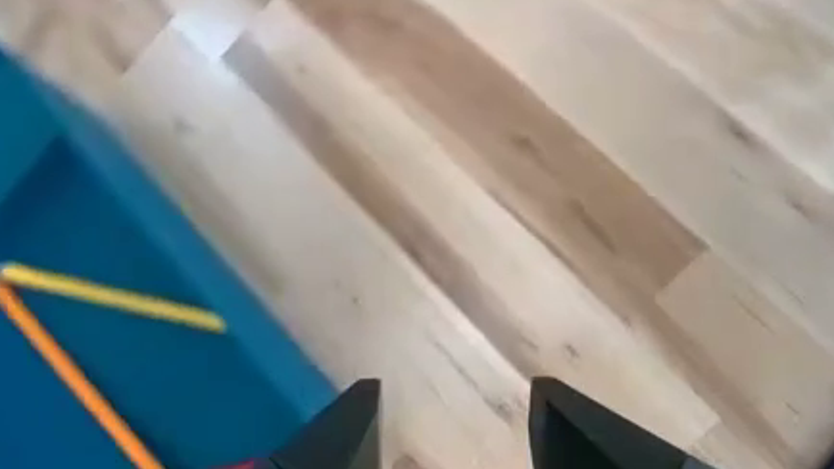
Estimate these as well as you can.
Which way should I jog the tool to line it up with the yellow pencil at (22, 275), left or right?
Answer:
left
Along the gripper's forward direction, how far do the fingertips have left to the yellow pencil at (22, 275)? [centimetres] No need to be exact. Digits only.
Answer:
22
